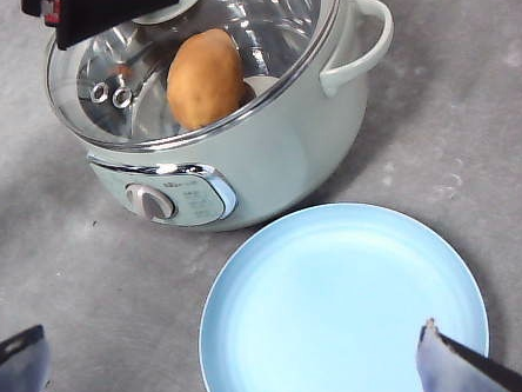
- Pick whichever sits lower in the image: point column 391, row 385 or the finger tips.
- Point column 391, row 385.
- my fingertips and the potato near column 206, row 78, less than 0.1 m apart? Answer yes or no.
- No.
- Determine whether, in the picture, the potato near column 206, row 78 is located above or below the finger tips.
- Above.
